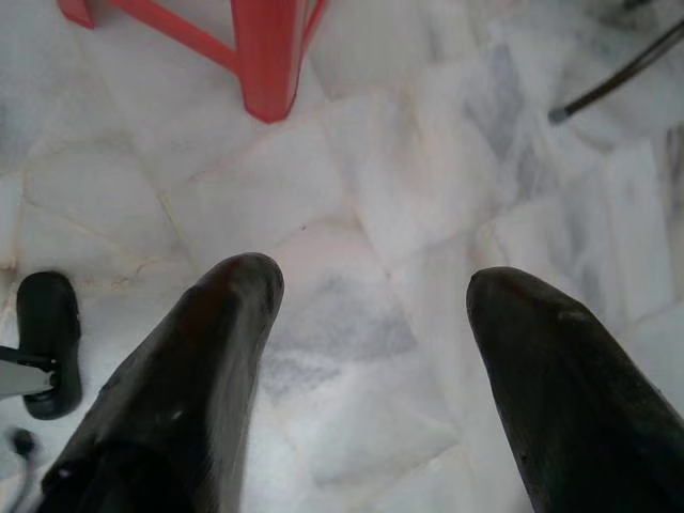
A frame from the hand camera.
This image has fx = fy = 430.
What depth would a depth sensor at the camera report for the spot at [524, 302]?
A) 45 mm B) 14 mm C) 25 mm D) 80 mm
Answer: D)
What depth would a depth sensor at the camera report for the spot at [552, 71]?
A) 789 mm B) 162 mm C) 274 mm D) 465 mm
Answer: A)
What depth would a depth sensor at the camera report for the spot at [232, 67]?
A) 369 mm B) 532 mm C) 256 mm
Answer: B)
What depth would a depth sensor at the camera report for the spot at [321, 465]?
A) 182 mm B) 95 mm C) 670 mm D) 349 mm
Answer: C)
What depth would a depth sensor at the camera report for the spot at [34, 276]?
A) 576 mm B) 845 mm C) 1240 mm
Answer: A)
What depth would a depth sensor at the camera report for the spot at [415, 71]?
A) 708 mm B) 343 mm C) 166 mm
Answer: A)
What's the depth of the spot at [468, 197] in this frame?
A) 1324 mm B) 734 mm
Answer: B)
